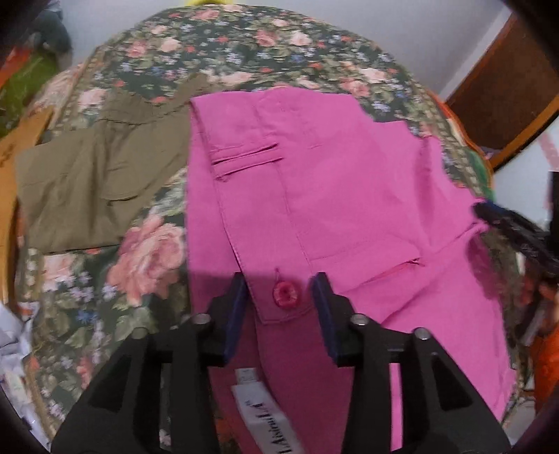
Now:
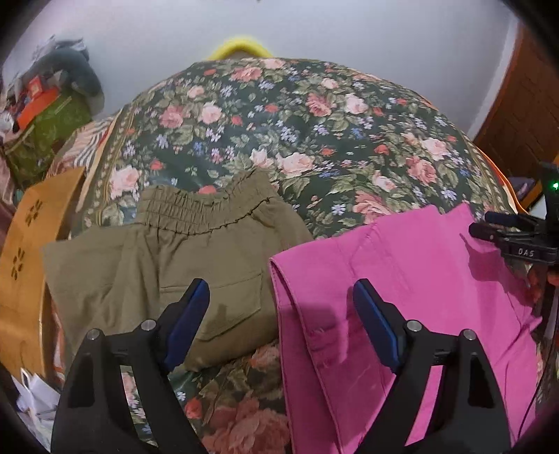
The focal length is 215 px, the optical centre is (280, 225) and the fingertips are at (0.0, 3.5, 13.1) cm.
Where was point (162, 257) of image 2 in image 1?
[114, 144]
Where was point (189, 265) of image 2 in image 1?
[135, 147]
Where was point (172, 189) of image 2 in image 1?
[129, 93]
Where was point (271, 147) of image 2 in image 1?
[217, 68]
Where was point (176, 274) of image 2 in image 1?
[123, 154]
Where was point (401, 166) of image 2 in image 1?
[332, 80]
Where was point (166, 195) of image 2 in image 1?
[124, 96]
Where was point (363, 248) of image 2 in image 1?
[268, 99]
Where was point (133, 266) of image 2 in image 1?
[89, 154]
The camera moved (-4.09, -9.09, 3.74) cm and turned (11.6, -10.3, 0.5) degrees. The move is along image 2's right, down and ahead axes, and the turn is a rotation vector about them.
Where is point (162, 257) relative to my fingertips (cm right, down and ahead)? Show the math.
Same point in image 1: (114, 144)
Lens distortion: too large to triangulate
Depth by eye: about 20.8 cm
Right of the camera: about -12.8 cm
Down from the camera: about 3.5 cm
Offset = (right, down, depth) - fingertips = (-12.8, 3.5, 20.8) - (0.0, 3.5, 13.1) = (-12.8, 0.0, 7.7) cm
Is that point where the fingertips would close? no
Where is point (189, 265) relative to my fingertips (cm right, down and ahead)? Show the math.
Same point in image 1: (135, 147)
Lens distortion: too large to triangulate
Depth by eye: about 20.6 cm
Right of the camera: about -9.4 cm
Down from the camera: about 4.2 cm
Offset = (right, down, depth) - fingertips = (-9.4, 4.2, 20.6) - (0.0, 3.5, 13.1) = (-9.4, 0.7, 7.5) cm
Is that point where the fingertips would close? no
